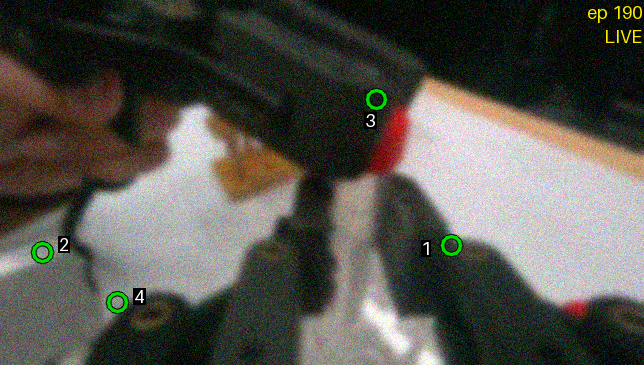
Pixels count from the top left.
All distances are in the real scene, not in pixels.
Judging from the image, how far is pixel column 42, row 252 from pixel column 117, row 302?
My estimate is 47.9 inches.
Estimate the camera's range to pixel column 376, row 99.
Maybe 2.4 inches.
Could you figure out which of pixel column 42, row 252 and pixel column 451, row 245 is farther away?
That's pixel column 42, row 252.
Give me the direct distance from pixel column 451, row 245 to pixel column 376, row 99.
Looks like 1.4 inches.
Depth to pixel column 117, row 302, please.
Approximately 10.3 inches.
